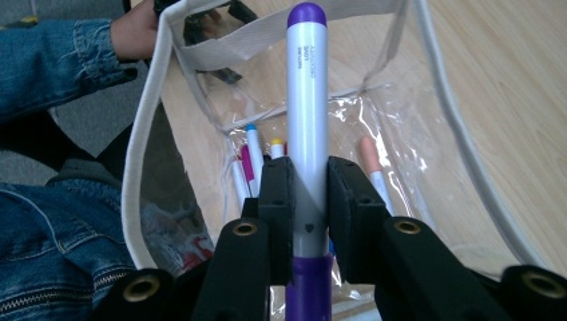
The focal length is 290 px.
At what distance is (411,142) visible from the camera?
0.358m

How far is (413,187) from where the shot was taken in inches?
13.44

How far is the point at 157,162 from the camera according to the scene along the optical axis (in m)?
0.428

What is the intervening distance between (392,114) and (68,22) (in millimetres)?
425

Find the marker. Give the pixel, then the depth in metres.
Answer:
(308,100), 0.114 metres

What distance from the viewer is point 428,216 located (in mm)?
331

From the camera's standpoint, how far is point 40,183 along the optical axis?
106.2cm

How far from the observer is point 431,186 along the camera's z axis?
0.341 metres

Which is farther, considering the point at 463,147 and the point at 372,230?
the point at 463,147

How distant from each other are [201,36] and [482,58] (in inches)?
14.52

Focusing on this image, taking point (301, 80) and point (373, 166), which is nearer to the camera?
point (301, 80)

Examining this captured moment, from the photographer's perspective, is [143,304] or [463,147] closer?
[143,304]

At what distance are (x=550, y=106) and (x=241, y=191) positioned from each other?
397 millimetres

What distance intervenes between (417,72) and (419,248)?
0.381m

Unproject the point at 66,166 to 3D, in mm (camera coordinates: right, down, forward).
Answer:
(-333, 9, 443)

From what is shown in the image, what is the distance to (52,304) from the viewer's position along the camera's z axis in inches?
9.86

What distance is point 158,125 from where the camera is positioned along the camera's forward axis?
0.441 metres

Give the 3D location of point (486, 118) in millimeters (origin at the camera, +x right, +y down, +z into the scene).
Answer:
(255, -53, 362)
